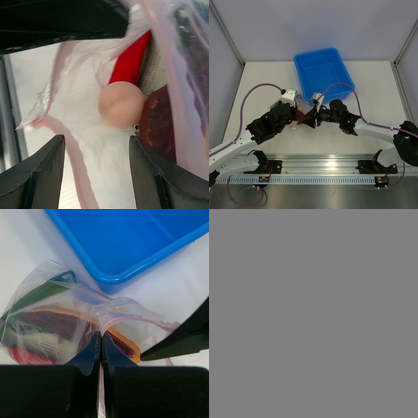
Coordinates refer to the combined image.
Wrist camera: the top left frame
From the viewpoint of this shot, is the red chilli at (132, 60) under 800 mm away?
yes
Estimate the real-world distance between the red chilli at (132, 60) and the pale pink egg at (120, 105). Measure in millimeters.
76
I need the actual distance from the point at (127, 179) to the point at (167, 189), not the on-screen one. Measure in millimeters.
240
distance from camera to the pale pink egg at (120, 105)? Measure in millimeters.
267
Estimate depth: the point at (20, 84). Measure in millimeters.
427
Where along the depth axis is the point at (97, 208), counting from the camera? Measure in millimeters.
297
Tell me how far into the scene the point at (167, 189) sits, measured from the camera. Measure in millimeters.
73
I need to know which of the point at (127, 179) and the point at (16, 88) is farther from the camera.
point at (16, 88)
